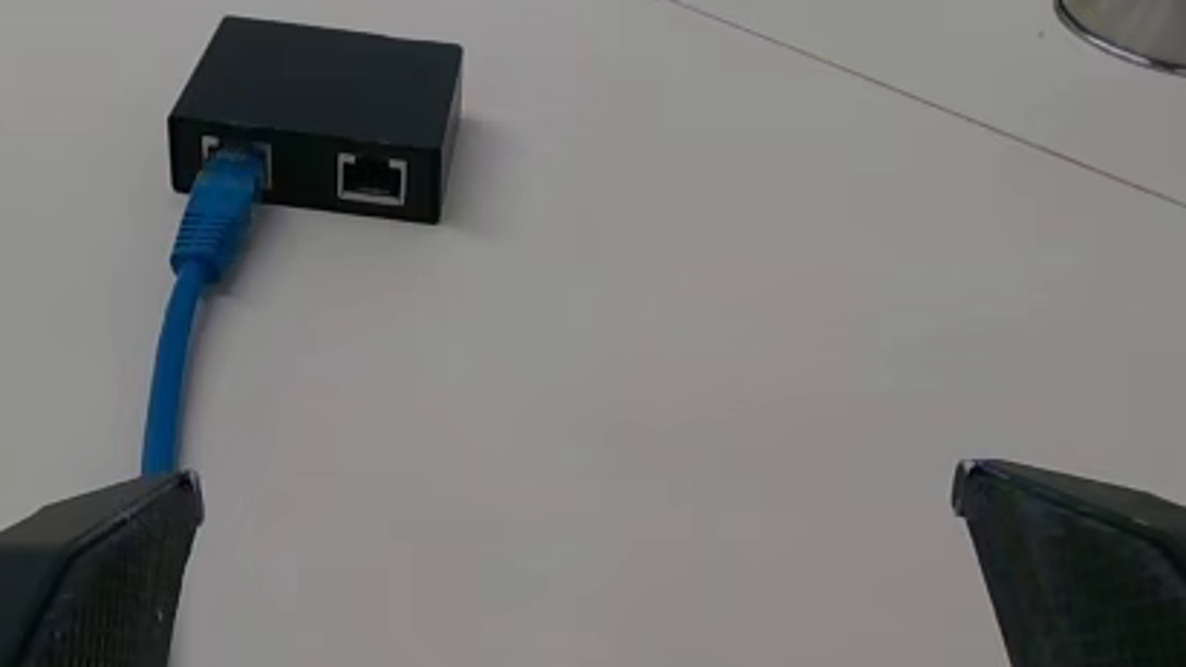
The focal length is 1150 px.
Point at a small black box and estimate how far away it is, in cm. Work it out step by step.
Pixel: (350, 114)
Edges: (180, 100), (454, 136)
Apparent size = √((454 - 180)² + (136 - 100)²) = 276 px
True size ≈ 5.5 cm
Distance = focal length × true size / apparent size = 1150 × 5.5 / 276 = 22.9 cm
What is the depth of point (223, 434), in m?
0.19
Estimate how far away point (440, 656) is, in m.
0.16
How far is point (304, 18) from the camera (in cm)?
29.3
